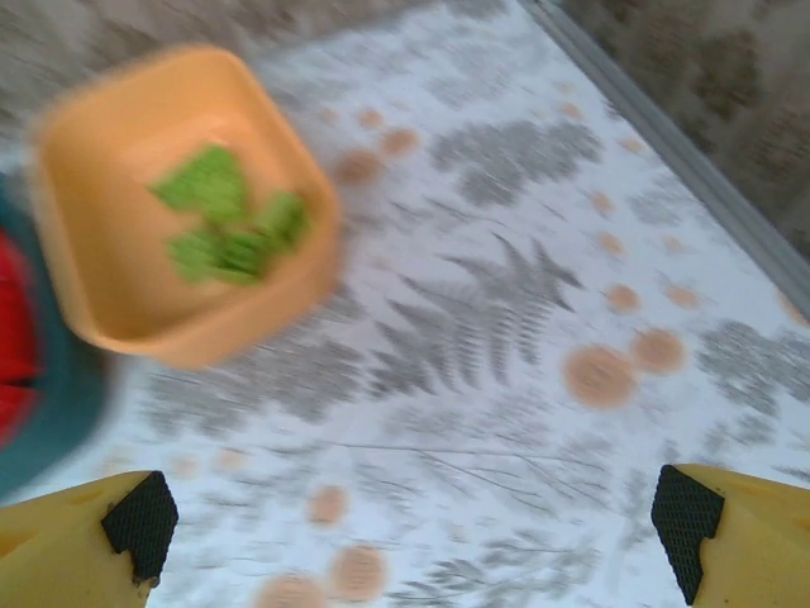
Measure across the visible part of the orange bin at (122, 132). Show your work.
Actual size: about 17.0 cm
Opposite edges: (52, 273), (306, 149)
Apparent size = sqrt((306 - 52)^2 + (273 - 149)^2) = 283 px
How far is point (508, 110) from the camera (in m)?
0.409
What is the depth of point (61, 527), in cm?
6.8
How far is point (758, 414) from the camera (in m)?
0.277
